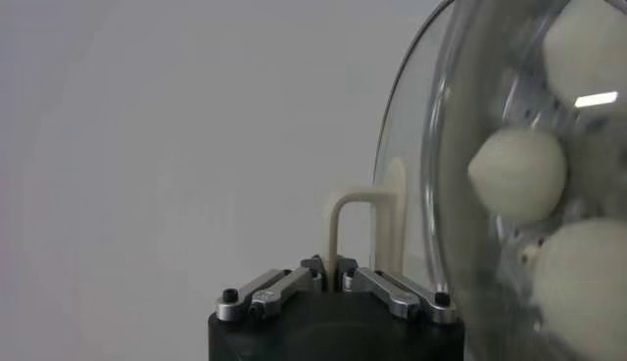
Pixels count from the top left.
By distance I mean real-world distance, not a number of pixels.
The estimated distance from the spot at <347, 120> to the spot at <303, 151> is 0.085 metres.
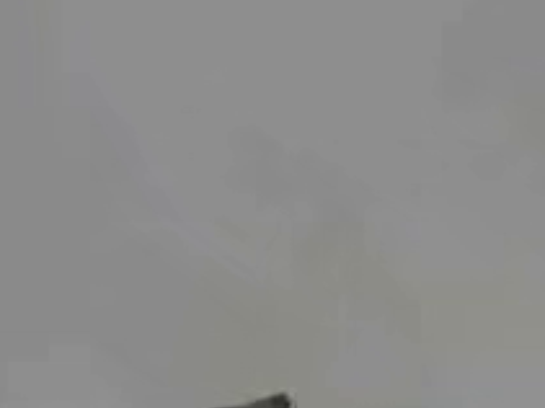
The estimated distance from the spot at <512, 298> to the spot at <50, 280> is 0.413 metres.
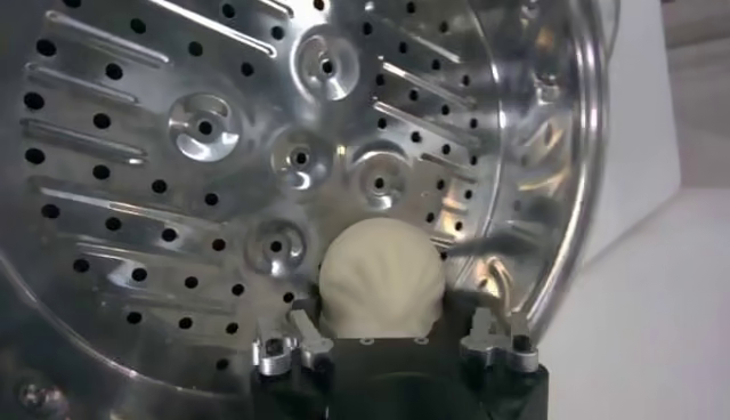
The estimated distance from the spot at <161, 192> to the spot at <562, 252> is 0.253 metres.
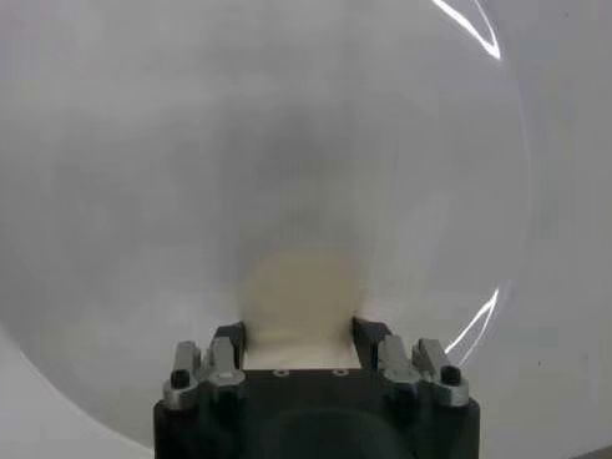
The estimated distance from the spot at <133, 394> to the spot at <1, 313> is 0.080 metres.
